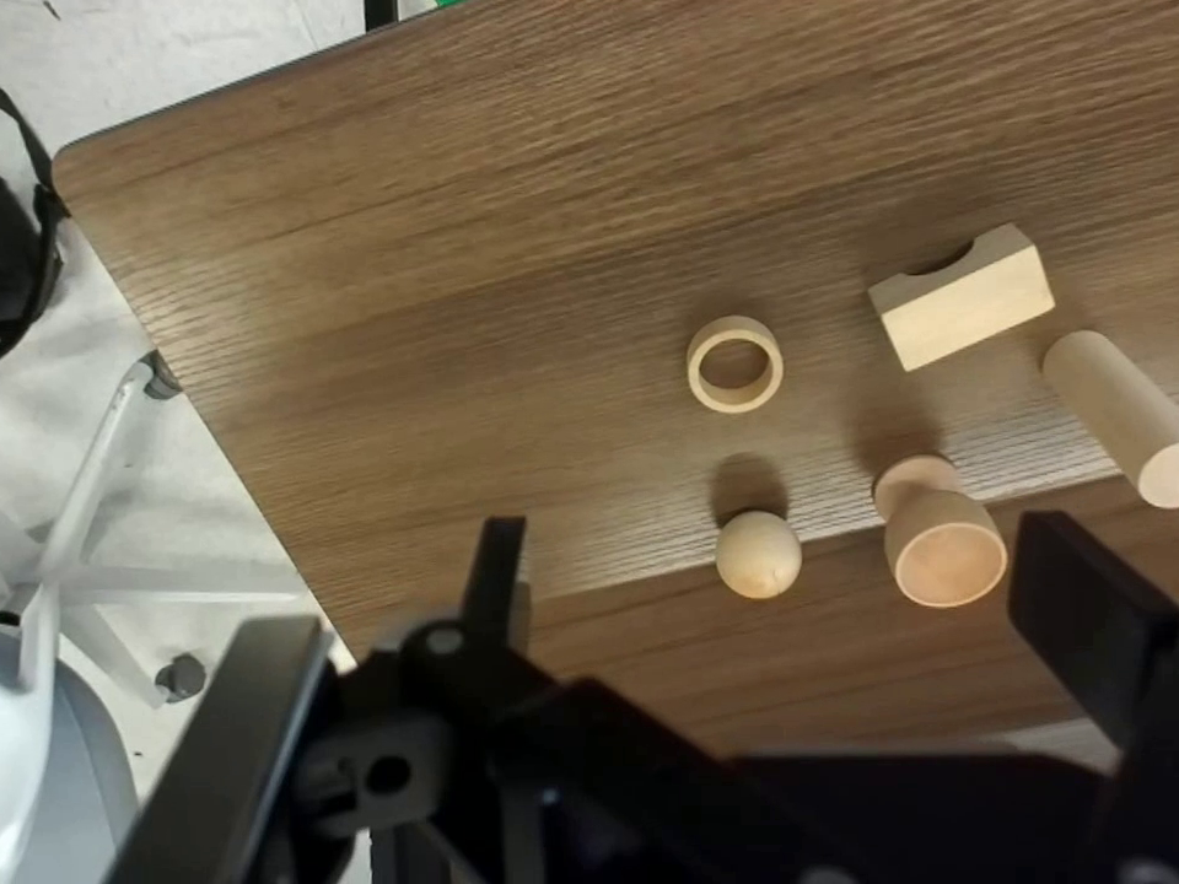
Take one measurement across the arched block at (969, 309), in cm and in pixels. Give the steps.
Physical span: about 3.3 cm
Edge pixels: (948, 264), (983, 339)
Span in the image = sqrt((983 - 948)^2 + (339 - 264)^2) = 83 px
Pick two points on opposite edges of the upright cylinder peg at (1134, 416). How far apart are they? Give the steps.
Physical span: about 2.9 cm
Edge pixels: (1103, 447), (1162, 390)
Span in the image = sqrt((1162 - 1103)^2 + (447 - 390)^2) = 82 px
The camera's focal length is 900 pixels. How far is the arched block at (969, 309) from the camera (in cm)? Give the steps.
Distance = focal length * physical span / span in the image = 900 * 3.3 / 83 = 35.8 cm
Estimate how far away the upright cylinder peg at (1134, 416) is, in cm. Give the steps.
Distance = focal length * physical span / span in the image = 900 * 2.9 / 82 = 31.8 cm
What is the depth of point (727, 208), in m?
0.368
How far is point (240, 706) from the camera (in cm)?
9.8
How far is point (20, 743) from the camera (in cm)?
84.2
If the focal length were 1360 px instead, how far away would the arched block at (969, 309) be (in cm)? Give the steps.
Distance = focal length * physical span / span in the image = 1360 * 3.3 / 83 = 54.1 cm
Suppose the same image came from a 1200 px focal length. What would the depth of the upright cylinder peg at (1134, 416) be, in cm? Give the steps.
Distance = focal length * physical span / span in the image = 1200 * 2.9 / 82 = 42.4 cm
